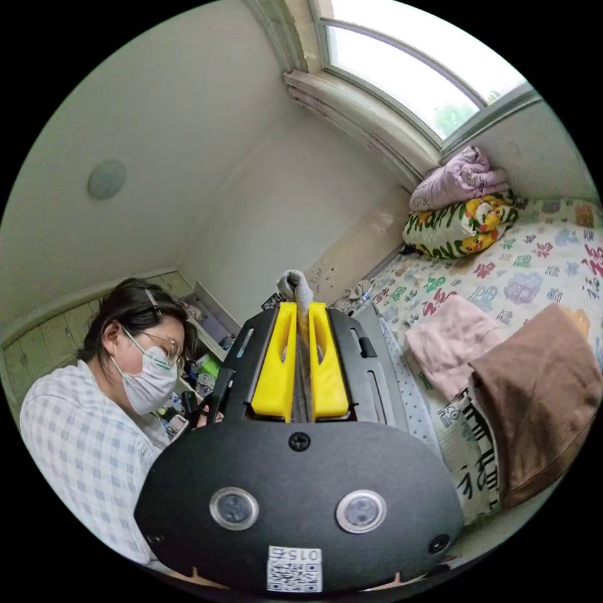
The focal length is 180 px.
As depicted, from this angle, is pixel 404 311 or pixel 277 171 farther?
pixel 277 171

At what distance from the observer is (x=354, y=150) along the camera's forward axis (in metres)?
2.142

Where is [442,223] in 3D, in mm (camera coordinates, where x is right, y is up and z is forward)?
(1182, 687, 1113)

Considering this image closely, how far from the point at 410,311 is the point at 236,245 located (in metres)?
2.827

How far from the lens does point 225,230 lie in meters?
2.851

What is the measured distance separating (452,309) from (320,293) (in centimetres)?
213.9

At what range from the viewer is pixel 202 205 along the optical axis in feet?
8.321

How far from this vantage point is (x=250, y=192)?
2.587 meters

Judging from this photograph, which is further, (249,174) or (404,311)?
(249,174)

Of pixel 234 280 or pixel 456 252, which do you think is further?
pixel 234 280

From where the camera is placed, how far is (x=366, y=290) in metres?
2.116

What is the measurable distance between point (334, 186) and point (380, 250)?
1.241 m

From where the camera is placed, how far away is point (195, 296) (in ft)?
10.680

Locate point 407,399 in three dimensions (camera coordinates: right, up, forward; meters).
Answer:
(0.493, -0.438, 0.673)

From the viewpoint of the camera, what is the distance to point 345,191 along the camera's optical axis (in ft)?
7.818

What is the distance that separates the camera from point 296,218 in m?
2.625

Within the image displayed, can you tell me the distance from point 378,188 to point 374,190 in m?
0.081
